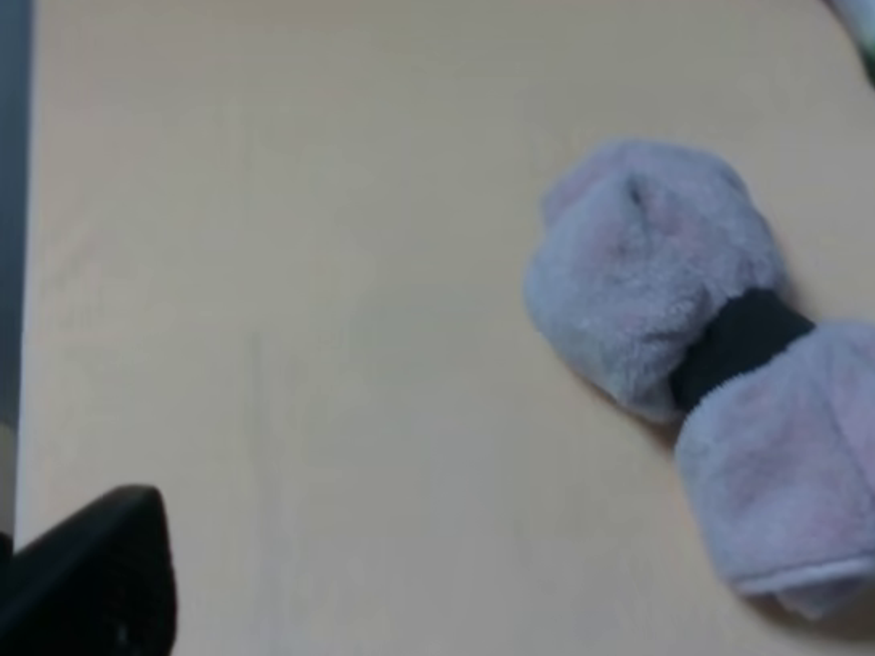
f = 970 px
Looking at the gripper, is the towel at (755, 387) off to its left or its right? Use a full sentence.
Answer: Relative to the end effector, the towel at (755, 387) falls on the right.
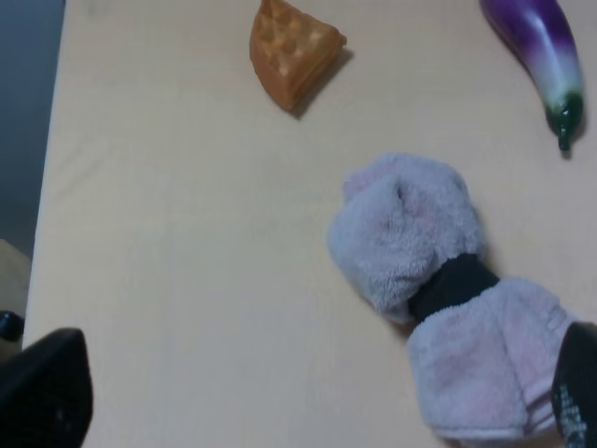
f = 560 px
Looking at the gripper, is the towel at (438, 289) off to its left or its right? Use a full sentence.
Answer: Relative to the end effector, the towel at (438, 289) falls on the right.
